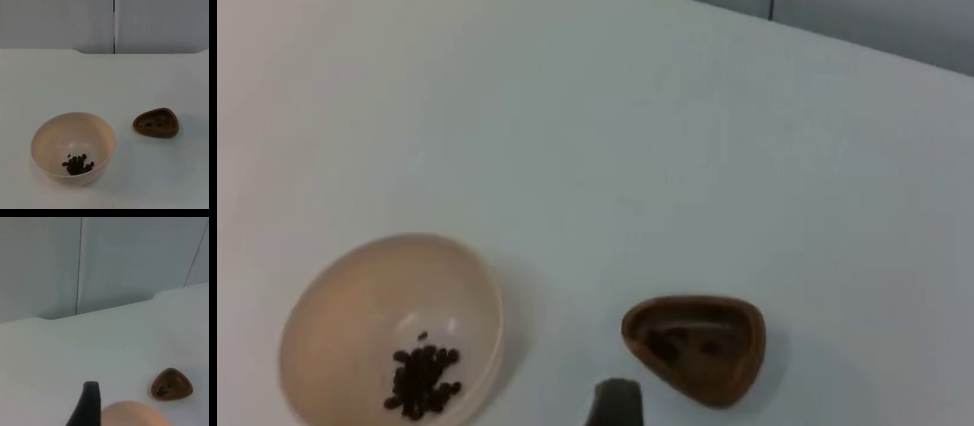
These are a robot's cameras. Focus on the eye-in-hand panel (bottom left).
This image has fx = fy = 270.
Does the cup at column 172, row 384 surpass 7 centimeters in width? yes
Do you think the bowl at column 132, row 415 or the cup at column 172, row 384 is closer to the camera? the bowl
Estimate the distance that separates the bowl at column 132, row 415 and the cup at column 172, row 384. ~14.6 centimeters
